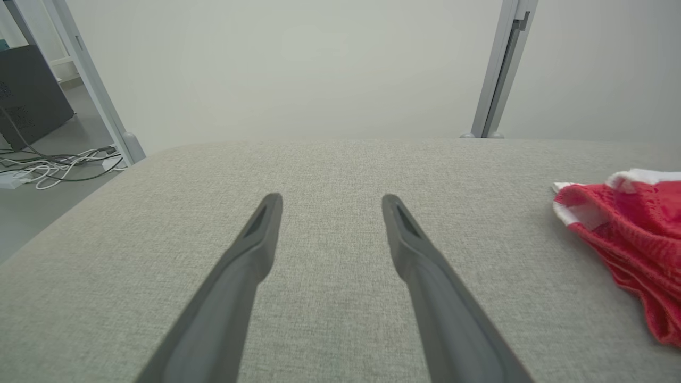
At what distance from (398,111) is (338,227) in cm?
48.6

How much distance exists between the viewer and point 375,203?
0.805ft

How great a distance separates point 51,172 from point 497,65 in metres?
1.656

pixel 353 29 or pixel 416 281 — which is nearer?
pixel 416 281

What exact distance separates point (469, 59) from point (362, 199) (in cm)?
48.5

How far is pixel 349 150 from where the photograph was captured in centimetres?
34.8

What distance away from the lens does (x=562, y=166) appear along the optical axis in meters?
0.283

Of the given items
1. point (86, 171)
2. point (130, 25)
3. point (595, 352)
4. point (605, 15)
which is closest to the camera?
point (595, 352)

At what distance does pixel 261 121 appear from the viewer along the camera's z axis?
692mm

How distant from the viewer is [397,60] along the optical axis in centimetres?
56.9

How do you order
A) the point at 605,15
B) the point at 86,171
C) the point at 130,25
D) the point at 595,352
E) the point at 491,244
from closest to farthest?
the point at 595,352
the point at 491,244
the point at 605,15
the point at 130,25
the point at 86,171

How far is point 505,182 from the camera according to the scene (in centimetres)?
26.1

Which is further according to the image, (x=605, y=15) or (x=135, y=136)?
(x=135, y=136)

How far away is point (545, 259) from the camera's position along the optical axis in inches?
7.18

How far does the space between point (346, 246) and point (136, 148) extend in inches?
34.90

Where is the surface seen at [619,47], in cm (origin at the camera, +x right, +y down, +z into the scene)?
(57.9, -28.7, 50.4)

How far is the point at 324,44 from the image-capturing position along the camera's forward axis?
1.859 ft

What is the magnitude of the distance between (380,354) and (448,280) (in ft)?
0.334

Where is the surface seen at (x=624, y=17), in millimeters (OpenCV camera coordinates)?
(562, -333, 473)

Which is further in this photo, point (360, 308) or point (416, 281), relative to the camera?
point (360, 308)

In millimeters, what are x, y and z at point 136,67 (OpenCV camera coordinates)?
(-519, -299, 642)

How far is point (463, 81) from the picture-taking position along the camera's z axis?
0.578 m

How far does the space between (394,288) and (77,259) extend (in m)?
0.267
